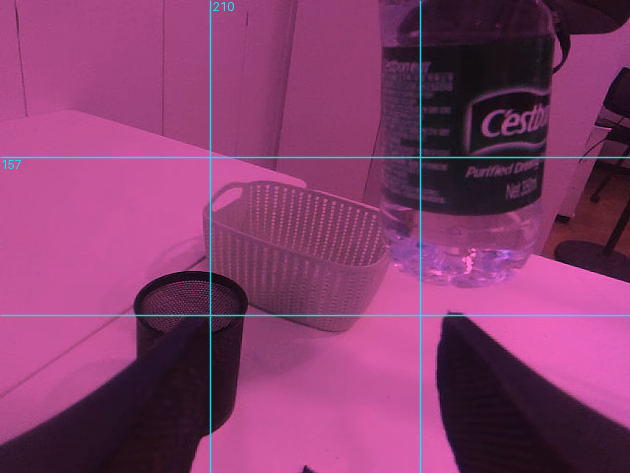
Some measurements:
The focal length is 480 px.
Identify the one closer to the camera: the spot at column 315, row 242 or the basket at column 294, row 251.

the basket at column 294, row 251

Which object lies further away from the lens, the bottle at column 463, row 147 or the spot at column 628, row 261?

the spot at column 628, row 261

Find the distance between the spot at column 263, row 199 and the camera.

0.628 metres

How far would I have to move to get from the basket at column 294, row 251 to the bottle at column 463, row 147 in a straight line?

0.330 metres

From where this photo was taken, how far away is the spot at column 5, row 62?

0.893 metres

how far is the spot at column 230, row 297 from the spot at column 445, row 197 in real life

0.269 metres

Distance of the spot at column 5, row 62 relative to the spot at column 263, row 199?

0.622 metres

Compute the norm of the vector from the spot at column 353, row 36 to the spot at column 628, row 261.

1.799 metres

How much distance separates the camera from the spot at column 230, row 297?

0.397 metres

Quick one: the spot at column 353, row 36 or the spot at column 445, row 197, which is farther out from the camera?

the spot at column 353, row 36

